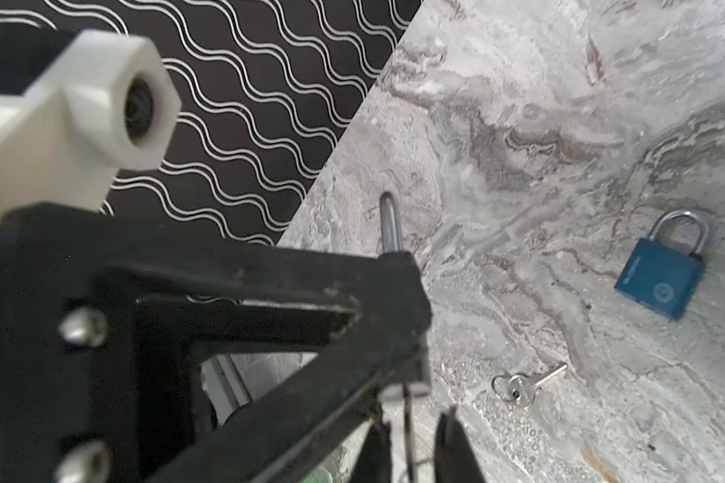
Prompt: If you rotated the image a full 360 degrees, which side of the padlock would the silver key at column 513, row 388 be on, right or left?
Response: left

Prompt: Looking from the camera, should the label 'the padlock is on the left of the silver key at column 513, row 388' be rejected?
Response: yes

